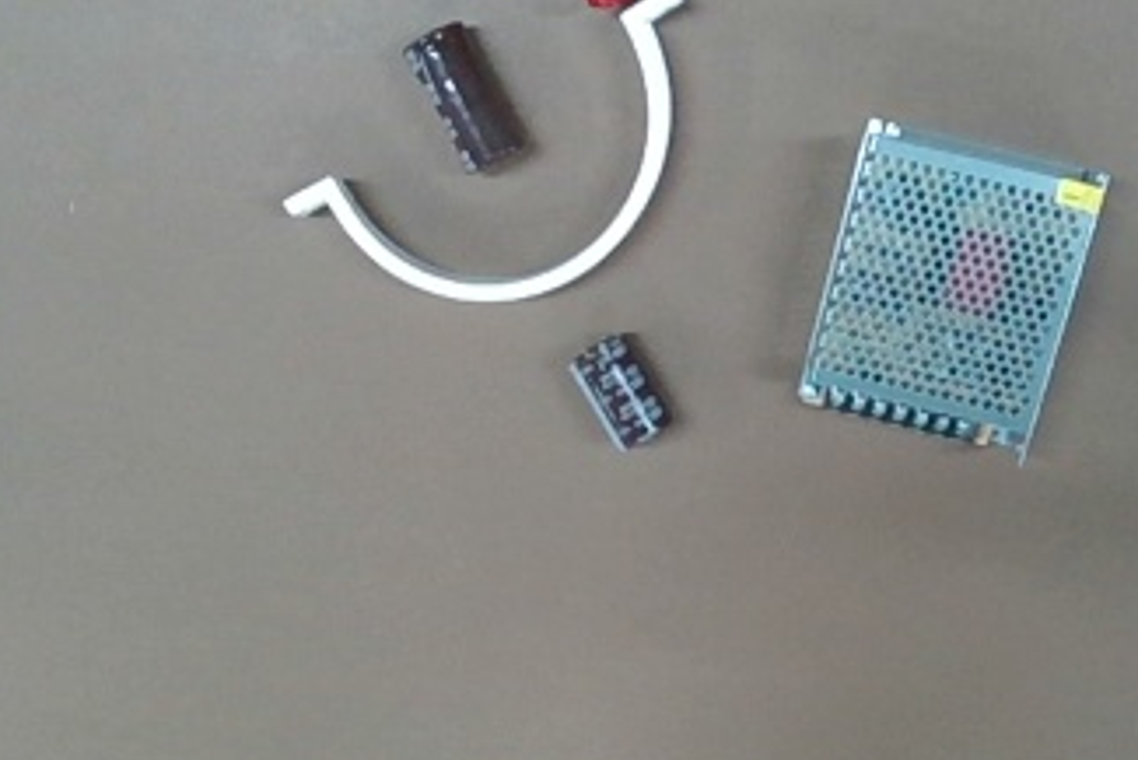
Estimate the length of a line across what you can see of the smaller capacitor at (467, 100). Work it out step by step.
True size ≈ 6.3 cm
Edges: (431, 31), (500, 161)
Apparent size = sqrt((500 - 431)^2 + (161 - 31)^2) = 147 px
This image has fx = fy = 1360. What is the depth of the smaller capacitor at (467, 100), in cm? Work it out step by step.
Distance = focal length * true size / apparent size = 1360 * 6.3 / 147 = 58.3 cm
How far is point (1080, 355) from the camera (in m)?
0.612
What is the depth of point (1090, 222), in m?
0.562
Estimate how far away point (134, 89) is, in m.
0.624
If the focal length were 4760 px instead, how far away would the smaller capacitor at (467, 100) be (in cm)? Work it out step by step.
Distance = focal length * true size / apparent size = 4760 * 6.3 / 147 = 204.0 cm
